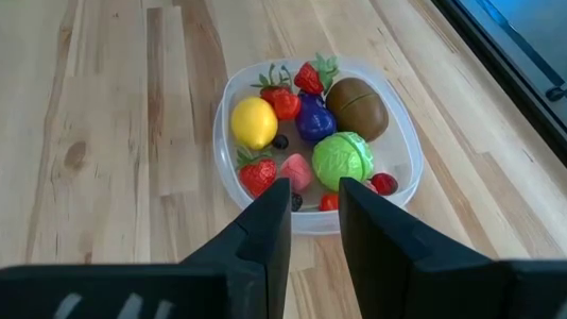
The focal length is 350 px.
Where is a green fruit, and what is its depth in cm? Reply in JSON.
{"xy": [342, 154], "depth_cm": 29.0}
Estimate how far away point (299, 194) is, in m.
0.312
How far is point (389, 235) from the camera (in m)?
0.068
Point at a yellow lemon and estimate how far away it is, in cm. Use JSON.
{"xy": [253, 117], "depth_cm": 30.6}
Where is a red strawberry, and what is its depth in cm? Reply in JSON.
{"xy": [307, 80], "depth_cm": 33.2}
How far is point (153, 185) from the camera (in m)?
0.307
